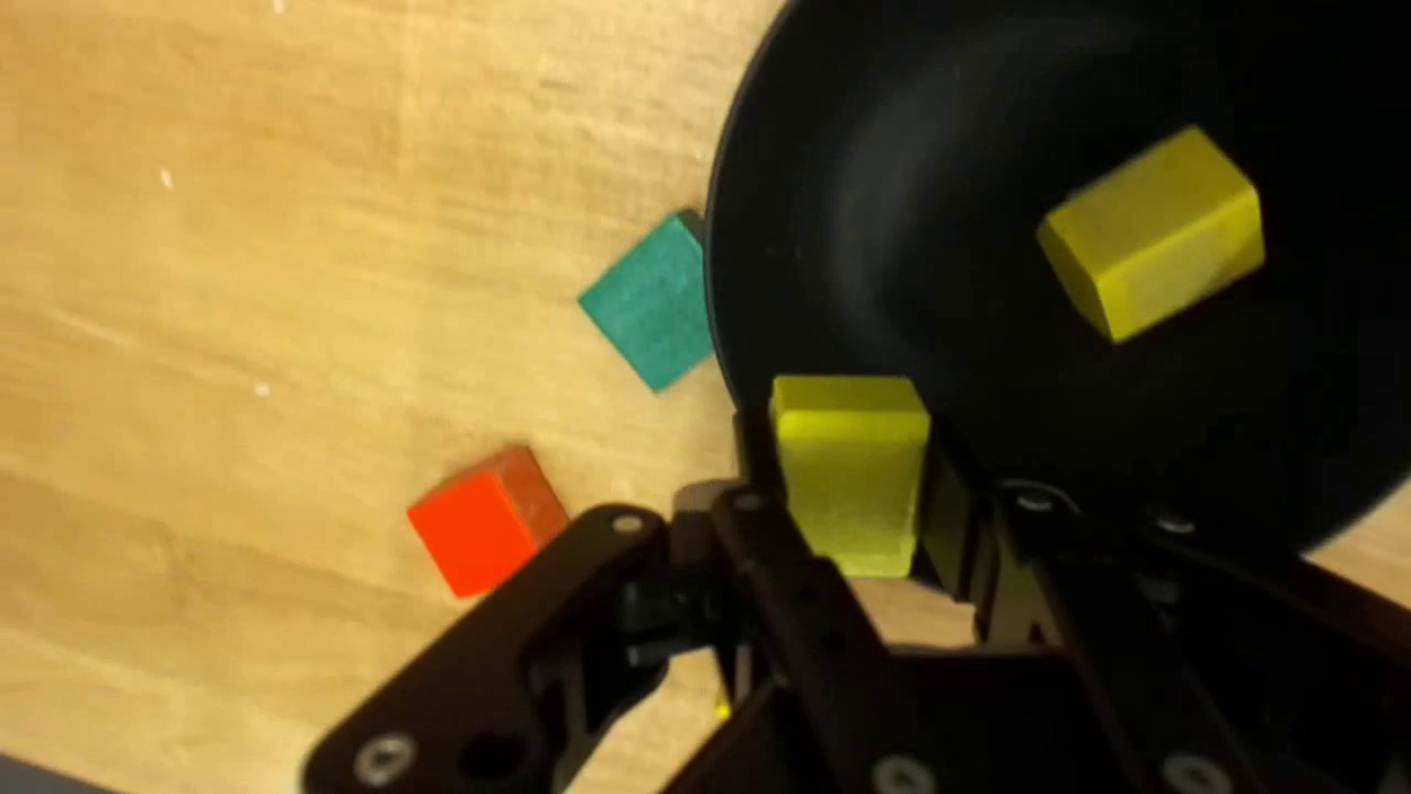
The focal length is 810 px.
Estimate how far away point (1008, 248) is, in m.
0.24
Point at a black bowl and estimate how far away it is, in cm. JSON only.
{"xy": [761, 222], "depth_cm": 20.9}
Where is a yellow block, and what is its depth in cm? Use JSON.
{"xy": [849, 474], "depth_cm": 15.4}
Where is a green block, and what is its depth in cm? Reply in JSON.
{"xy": [652, 310], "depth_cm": 23.4}
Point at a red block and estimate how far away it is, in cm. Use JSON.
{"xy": [473, 536], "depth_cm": 26.7}
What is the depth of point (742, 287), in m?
0.20
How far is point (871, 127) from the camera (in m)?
0.23
